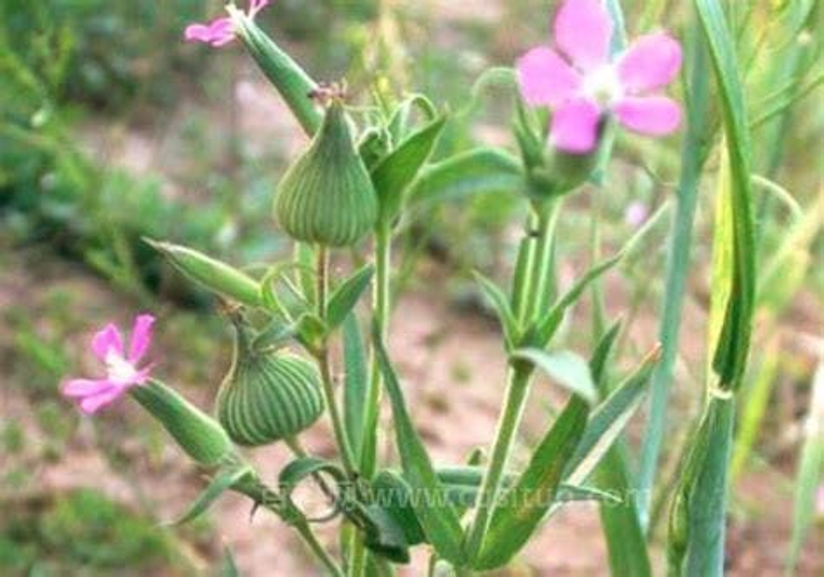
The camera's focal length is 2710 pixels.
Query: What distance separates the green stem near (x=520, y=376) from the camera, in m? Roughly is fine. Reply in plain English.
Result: Along the camera's viewing axis, the green stem near (x=520, y=376) is 0.39 m out.
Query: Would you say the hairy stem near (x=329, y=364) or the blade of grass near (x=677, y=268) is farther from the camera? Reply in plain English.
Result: In terms of distance to the camera, between the hairy stem near (x=329, y=364) and the blade of grass near (x=677, y=268) the larger belongs to the blade of grass.
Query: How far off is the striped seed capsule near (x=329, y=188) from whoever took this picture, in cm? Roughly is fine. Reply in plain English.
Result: The depth of the striped seed capsule near (x=329, y=188) is 38 cm.
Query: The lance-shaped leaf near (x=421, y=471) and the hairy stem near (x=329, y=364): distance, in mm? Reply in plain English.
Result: The direct distance between the lance-shaped leaf near (x=421, y=471) and the hairy stem near (x=329, y=364) works out to 24 mm.
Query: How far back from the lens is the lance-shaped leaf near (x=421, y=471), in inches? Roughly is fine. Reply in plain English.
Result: The lance-shaped leaf near (x=421, y=471) is at a depth of 16 in.
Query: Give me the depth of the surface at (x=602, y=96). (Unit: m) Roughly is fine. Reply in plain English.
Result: Measured from the camera, the surface at (x=602, y=96) is 0.36 m away.
